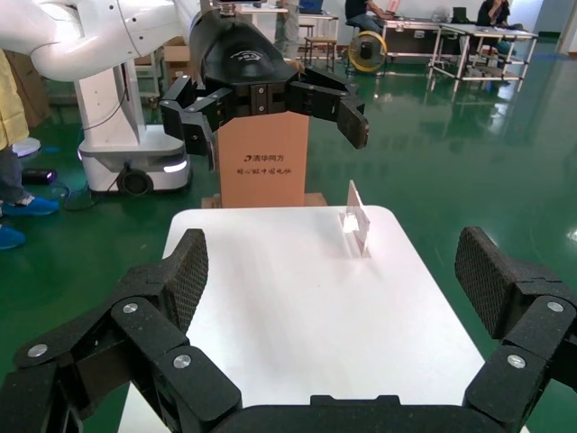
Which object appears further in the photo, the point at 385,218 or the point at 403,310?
the point at 385,218

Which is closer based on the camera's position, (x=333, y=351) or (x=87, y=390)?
(x=87, y=390)

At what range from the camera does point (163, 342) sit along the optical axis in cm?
9.0

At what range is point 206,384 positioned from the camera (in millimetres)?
78

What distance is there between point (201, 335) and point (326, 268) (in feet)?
0.899

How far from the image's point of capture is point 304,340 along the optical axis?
65.1 cm

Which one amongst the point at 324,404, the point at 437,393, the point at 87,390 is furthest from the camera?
the point at 437,393

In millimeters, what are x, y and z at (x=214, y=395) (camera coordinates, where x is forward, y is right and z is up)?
(75, -14, -34)

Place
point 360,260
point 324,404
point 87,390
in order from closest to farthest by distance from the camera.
1. point 324,404
2. point 87,390
3. point 360,260

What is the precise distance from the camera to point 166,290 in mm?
113

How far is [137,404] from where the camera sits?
567 mm

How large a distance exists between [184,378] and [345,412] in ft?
0.108

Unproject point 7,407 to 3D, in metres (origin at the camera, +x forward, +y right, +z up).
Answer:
(0.076, -0.053, -0.036)

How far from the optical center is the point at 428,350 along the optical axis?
623 mm

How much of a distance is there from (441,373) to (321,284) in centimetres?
26.6

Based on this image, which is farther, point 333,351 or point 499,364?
point 333,351

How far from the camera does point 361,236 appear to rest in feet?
2.731

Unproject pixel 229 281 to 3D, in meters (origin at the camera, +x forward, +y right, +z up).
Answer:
(0.773, -0.114, -0.128)

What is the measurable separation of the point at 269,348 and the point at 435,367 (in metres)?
0.265

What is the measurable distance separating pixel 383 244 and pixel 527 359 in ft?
2.591

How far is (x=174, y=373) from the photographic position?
3.16 inches

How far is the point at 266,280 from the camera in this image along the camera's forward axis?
772mm

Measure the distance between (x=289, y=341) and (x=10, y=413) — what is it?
0.602 meters
